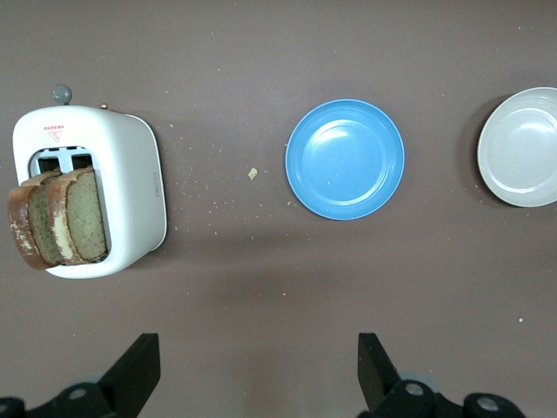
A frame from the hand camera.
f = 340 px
### Relative to the bread slice at x=28, y=212, is steering to the left a move away from or toward it?
toward

### If the frame stays fixed, which way must the picture move to put the bread slice at x=28, y=212 in the centre, left or right?
right

